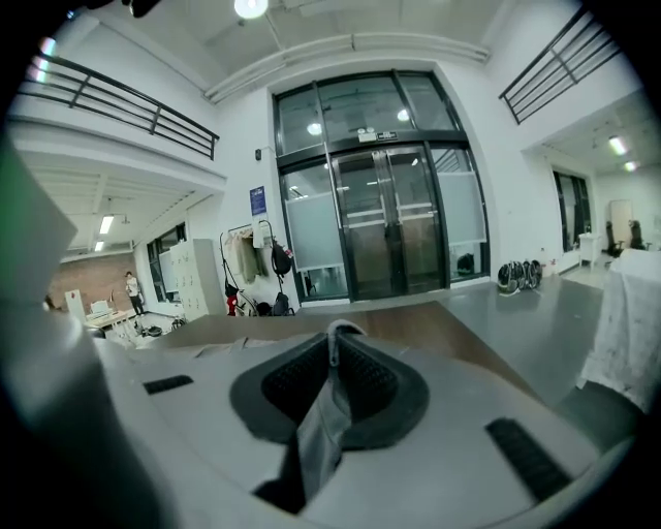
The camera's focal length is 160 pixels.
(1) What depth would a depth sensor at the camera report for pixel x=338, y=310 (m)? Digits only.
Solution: 2.3
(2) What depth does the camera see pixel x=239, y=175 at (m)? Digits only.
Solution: 2.3
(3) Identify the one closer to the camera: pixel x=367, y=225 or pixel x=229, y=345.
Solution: pixel x=229, y=345
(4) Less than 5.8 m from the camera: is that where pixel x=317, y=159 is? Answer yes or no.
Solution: Yes
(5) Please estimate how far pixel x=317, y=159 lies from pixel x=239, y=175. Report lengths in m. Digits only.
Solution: 1.4
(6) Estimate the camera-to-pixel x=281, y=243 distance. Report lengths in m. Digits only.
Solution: 2.4
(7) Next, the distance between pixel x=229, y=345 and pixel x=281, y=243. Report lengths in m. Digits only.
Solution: 2.1
